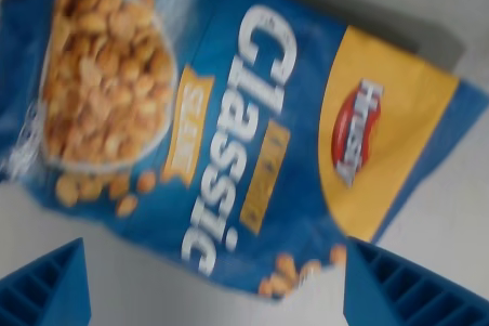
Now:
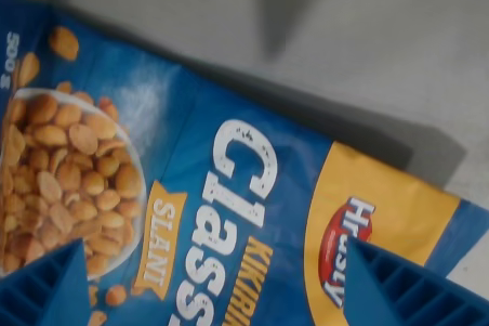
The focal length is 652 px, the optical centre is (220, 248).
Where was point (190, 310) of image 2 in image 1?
[214, 193]
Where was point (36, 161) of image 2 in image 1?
[78, 48]
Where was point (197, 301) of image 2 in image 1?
[220, 184]
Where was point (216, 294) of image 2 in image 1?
[238, 177]
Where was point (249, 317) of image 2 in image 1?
[267, 199]
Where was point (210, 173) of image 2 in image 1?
[236, 58]
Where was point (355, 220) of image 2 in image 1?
[365, 102]
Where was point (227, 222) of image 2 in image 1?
[250, 106]
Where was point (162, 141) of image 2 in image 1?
[193, 29]
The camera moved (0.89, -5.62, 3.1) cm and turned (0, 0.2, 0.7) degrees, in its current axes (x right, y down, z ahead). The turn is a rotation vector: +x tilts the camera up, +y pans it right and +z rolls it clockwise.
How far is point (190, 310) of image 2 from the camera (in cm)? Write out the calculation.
In image 1: (214, 193)
Lens distortion: small
With the camera's turn undone = (214, 193) rotated by (0, -0.2, -0.7) degrees = (211, 193)
Shift in y = 193 − 310 = -117 px
Pixels from centre = 193 − 248 = -55 px
Depth = (focal length × move down − pixels from centre × move ahead) / shift = (652 × (-5.62) − (-55) × 3.1) / (-117) = (-3664.24 − (-170.5)) / (-117) = -3493.74 / (-117) = 29.9 cm
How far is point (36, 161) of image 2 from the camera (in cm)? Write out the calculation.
In image 1: (78, 48)
Lens distortion: small
With the camera's turn undone = (78, 48) rotated by (0, -0.2, -0.7) degrees = (73, 50)
Shift in y = 50 − 161 = -111 px
Pixels from centre = 50 − 248 = -198 px
Depth = (focal length × move down − pixels from centre × move ahead) / shift = (652 × (-5.62) − (-198) × 3.1) / (-111) = (-3664.24 − (-613.8)) / (-111) = -3050.44 / (-111) = 27.5 cm
